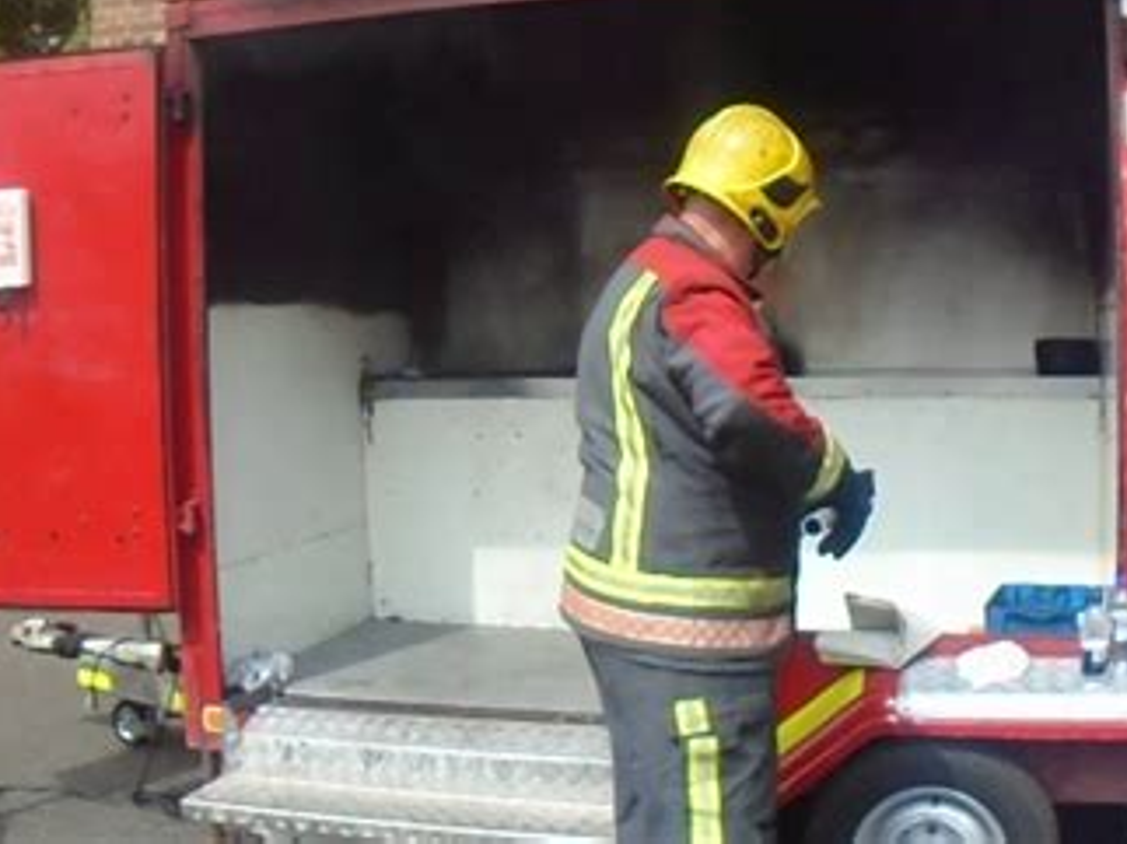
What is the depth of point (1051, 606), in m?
5.008
